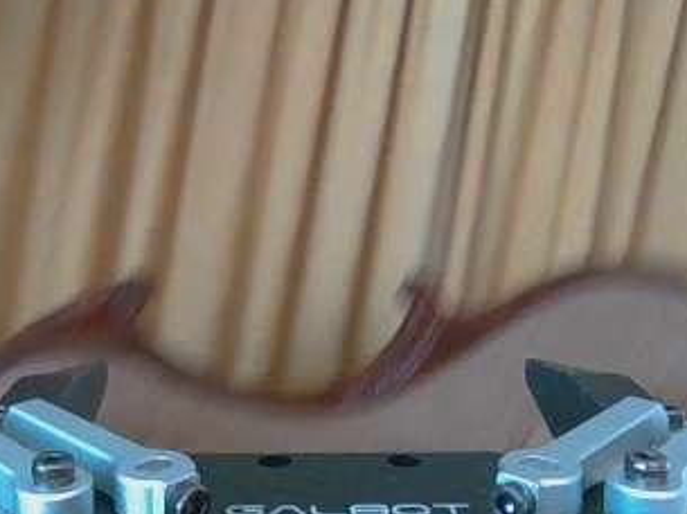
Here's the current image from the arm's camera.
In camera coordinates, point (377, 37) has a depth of 222.1 cm.
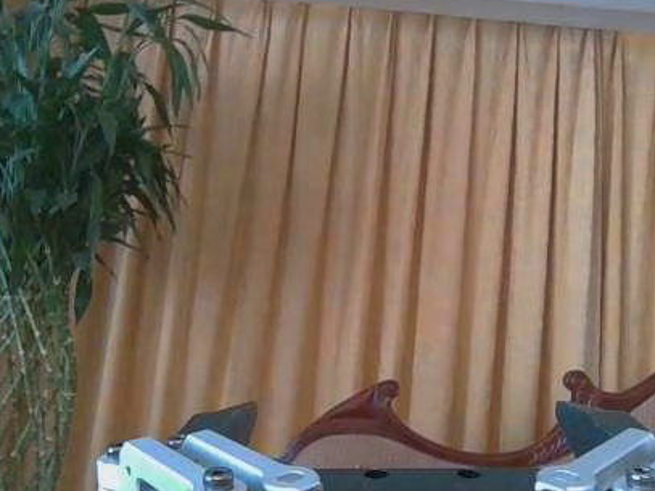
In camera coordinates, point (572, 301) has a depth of 229.7 cm.
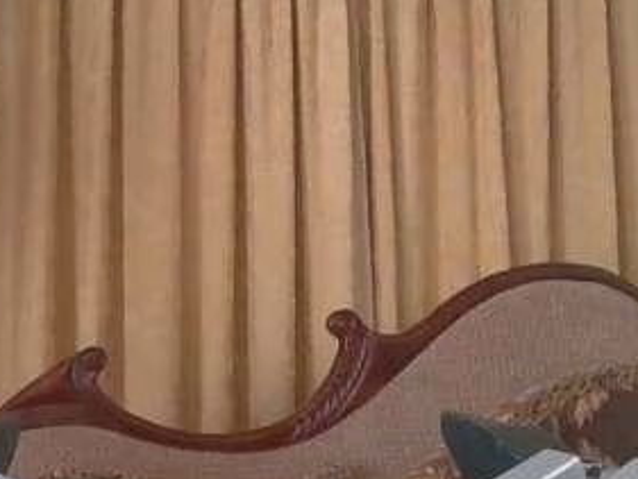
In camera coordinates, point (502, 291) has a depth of 209.7 cm.
